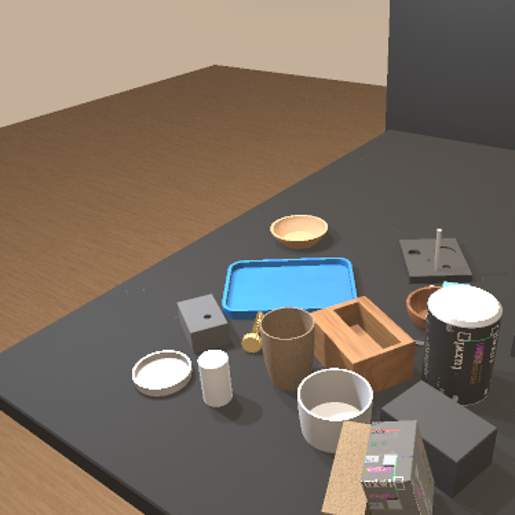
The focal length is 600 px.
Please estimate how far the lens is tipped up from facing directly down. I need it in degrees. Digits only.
61
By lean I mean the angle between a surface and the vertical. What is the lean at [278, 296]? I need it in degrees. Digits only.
90
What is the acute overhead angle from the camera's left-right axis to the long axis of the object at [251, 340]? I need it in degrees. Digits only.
79
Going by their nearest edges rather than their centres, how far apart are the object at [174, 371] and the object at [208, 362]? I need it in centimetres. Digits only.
3
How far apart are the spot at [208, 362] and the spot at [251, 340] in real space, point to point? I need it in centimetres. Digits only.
10
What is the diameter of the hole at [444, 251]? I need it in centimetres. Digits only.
3
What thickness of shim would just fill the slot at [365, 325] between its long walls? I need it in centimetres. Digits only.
4
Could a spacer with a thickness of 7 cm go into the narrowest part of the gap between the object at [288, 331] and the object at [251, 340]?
no
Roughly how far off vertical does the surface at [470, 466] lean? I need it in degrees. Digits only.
0
